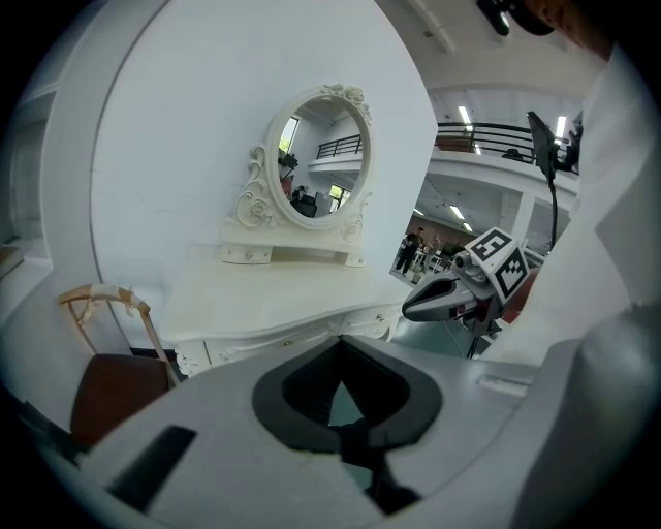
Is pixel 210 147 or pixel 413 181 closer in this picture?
pixel 210 147

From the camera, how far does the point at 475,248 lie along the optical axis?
0.214m

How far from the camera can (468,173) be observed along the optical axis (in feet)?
7.772

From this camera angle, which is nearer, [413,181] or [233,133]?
[233,133]

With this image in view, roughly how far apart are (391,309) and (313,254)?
496mm

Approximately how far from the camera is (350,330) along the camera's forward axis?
591mm

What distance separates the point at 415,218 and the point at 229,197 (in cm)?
535.7

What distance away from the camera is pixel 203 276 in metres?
0.388

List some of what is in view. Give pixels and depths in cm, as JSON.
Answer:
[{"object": "drawer fronts", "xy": [259, 344], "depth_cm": 34.3}]

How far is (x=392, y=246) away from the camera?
1.289 m

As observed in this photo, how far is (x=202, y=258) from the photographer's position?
466 millimetres

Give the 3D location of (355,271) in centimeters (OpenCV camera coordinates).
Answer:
(12.4, 3.8, 87.1)

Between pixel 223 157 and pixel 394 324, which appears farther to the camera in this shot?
pixel 394 324

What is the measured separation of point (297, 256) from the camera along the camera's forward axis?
0.783 meters

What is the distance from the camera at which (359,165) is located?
79.8 centimetres

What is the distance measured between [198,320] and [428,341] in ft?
7.002

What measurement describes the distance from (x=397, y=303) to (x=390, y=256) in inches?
28.04

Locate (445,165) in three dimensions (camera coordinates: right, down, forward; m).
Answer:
(2.456, -2.170, 2.651)
